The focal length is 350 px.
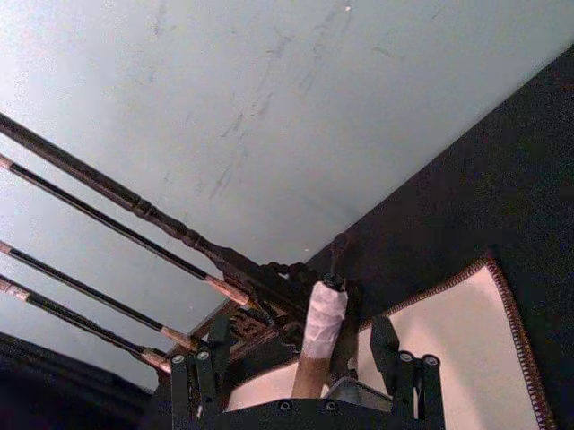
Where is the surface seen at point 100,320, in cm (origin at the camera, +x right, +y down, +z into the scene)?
(-41.2, 23.5, 78.4)

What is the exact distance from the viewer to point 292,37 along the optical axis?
31.0 cm

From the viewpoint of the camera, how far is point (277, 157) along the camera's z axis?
1.311 ft

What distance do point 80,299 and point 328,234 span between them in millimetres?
579

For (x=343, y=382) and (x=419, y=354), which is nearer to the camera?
(x=343, y=382)

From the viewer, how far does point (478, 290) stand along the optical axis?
0.719 feet

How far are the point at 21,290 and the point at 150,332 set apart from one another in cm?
43.9

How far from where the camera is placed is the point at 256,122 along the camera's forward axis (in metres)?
0.374

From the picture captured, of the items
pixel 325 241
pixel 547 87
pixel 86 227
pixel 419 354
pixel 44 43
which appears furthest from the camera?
pixel 86 227

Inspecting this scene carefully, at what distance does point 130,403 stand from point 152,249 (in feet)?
3.116

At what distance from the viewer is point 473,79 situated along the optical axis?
11.98 inches

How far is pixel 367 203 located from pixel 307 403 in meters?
0.338

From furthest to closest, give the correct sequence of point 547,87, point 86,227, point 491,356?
point 86,227, point 547,87, point 491,356

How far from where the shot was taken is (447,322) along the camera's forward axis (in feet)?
0.746

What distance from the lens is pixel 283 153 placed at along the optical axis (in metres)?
0.394

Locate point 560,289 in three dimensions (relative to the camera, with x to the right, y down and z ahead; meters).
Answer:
(0.142, 0.038, 0.180)

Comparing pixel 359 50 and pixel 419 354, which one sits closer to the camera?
pixel 419 354

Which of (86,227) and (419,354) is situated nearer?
(419,354)

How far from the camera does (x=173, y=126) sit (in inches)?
15.67

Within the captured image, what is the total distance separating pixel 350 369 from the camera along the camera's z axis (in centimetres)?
27.6

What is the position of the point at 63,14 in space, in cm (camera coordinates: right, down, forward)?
(-21.2, -19.2, 33.5)

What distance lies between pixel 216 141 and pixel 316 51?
14.9cm

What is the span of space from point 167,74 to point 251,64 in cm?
9.1
